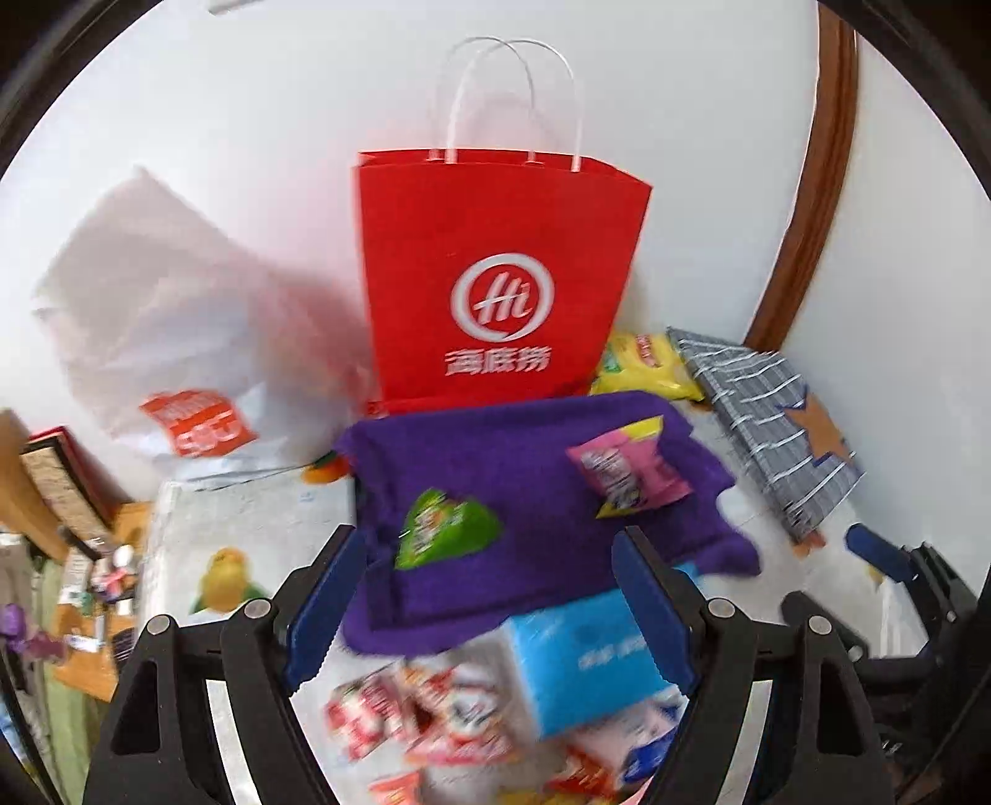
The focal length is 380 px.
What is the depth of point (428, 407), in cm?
37.5
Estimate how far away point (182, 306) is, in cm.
17.5
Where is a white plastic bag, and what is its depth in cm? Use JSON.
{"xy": [201, 356], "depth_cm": 20.3}
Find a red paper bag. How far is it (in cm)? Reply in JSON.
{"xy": [497, 258], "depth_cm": 27.5}
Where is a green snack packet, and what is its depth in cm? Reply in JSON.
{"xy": [441, 526], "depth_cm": 27.8}
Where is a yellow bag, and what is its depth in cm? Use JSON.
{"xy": [635, 361], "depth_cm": 45.0}
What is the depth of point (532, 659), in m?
0.21
